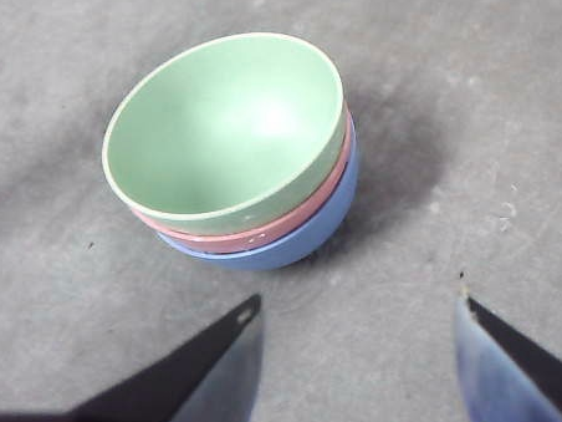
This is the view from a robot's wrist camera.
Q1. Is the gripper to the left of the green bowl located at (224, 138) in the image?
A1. no

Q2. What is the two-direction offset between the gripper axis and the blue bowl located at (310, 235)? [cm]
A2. left 3.1 centimeters, then down 7.3 centimeters

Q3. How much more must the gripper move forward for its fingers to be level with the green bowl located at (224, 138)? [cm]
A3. 29.4 centimeters

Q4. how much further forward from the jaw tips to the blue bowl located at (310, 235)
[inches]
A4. 7.8 inches

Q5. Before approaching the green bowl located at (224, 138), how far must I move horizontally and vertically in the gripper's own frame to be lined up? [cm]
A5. left 10.2 centimeters, then down 3.7 centimeters

